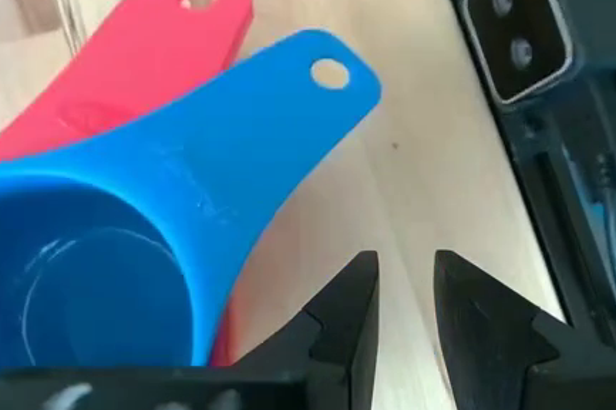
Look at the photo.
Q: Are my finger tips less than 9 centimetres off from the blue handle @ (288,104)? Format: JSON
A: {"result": true}
